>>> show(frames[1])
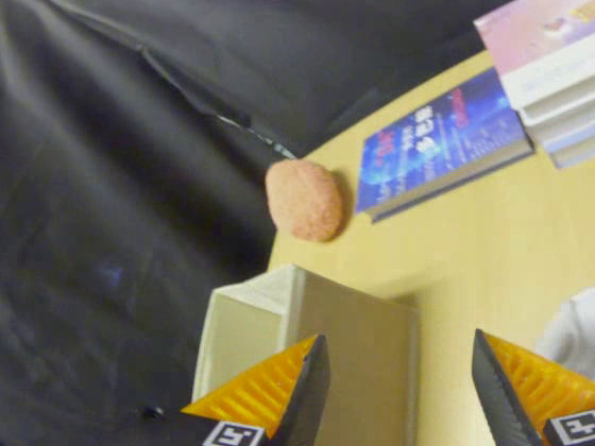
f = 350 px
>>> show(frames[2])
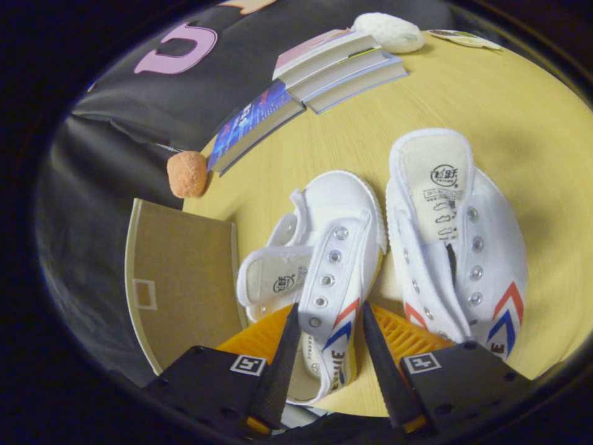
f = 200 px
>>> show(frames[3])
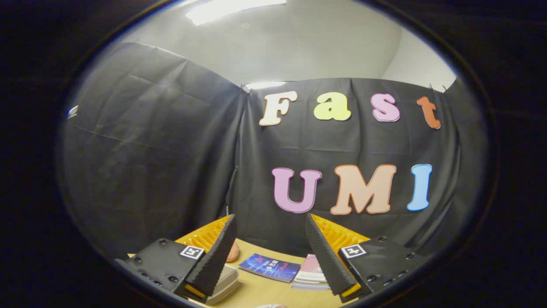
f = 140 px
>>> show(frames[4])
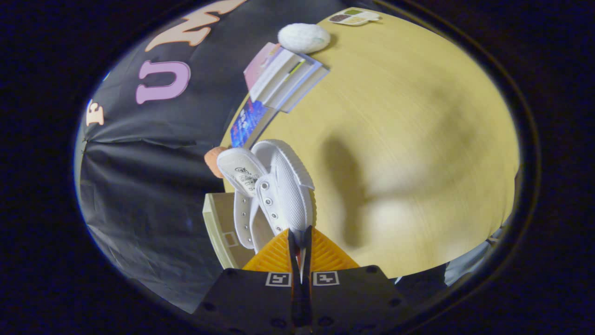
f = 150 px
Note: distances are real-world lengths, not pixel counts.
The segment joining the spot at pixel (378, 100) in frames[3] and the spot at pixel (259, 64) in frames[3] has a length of 36.3 inches.
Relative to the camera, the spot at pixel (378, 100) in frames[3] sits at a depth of 24.0 inches.
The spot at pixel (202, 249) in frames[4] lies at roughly 22.1 inches from the camera.
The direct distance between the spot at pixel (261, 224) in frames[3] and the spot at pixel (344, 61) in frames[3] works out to 56.6 inches.
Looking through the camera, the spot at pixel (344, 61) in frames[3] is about 28.3 inches away.
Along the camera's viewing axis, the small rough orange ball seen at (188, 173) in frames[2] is 17.4 inches out.
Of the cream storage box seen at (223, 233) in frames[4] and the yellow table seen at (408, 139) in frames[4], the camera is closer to the yellow table.
